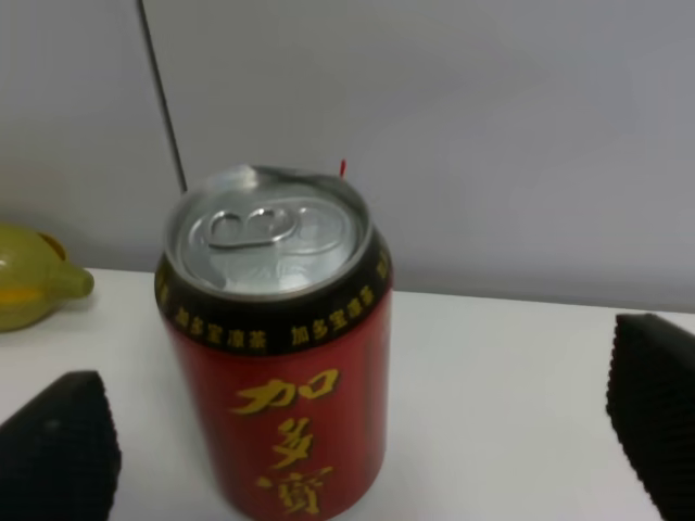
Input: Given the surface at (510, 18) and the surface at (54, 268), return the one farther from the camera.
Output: surface at (54, 268)
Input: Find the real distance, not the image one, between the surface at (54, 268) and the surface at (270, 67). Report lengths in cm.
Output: 12.5
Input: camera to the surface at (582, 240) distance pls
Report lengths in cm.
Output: 29.6
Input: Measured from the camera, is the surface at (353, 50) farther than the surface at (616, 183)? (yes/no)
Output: No.
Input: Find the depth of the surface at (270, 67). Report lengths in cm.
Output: 24.6
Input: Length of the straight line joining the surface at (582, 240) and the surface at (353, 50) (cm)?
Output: 13.5
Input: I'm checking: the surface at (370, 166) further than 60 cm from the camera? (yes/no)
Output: No.
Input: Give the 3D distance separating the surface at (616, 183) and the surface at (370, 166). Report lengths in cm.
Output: 10.5
